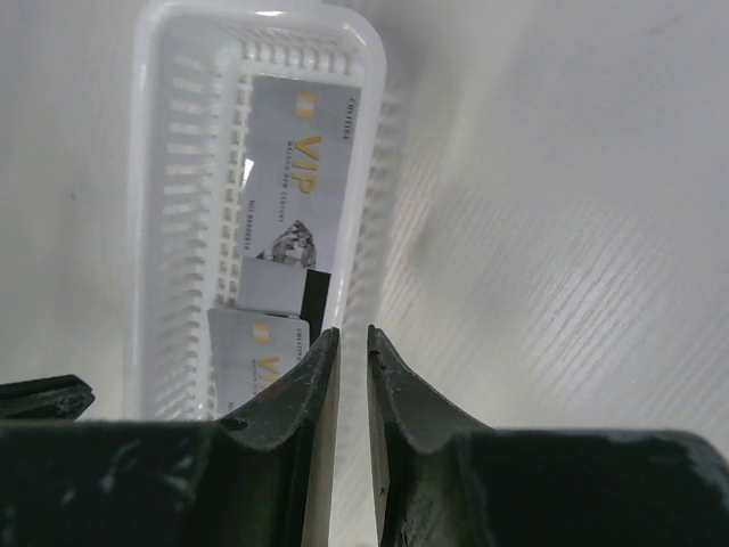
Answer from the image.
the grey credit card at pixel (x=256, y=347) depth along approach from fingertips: 4.5 cm
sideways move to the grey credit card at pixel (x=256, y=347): 5.4 cm to the left
